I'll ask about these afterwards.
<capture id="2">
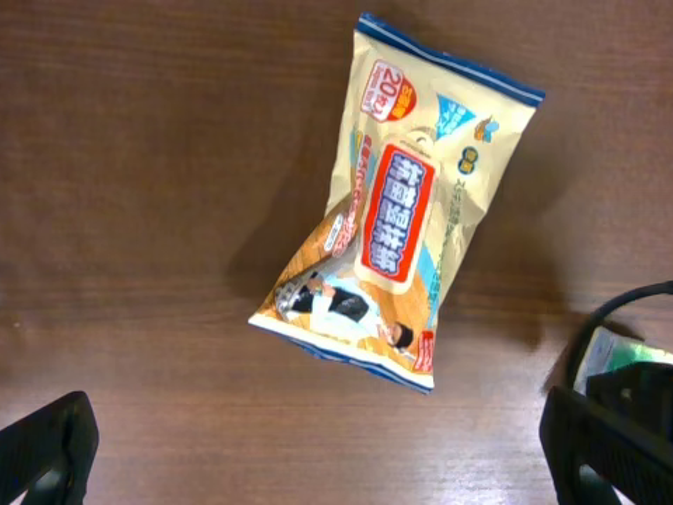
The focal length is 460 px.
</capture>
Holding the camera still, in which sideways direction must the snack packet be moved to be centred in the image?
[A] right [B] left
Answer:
B
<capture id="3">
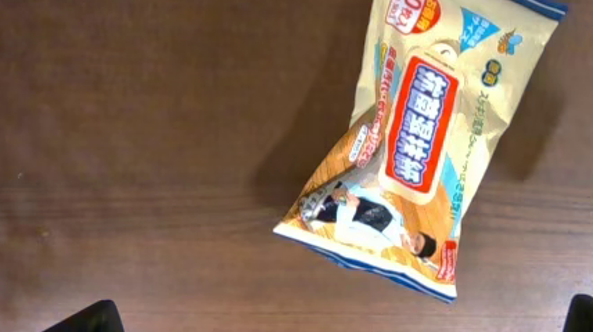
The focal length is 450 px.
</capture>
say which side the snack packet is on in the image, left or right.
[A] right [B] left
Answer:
A
